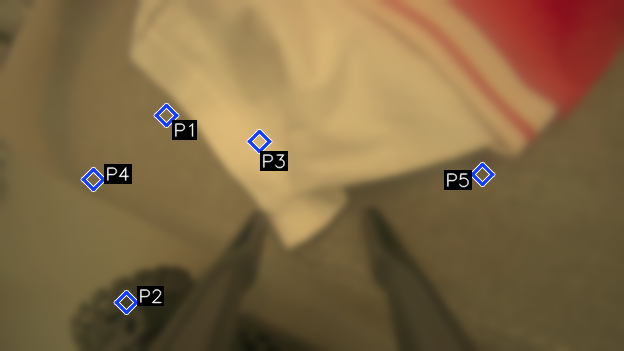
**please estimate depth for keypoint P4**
approx. 0.176 m

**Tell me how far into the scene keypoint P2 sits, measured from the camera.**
approx. 0.343 m

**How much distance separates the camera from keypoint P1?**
approx. 0.137 m

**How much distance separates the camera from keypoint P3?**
approx. 0.102 m

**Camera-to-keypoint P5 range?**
approx. 0.073 m

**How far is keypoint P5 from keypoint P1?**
approx. 0.155 m

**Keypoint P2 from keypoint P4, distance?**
approx. 0.260 m

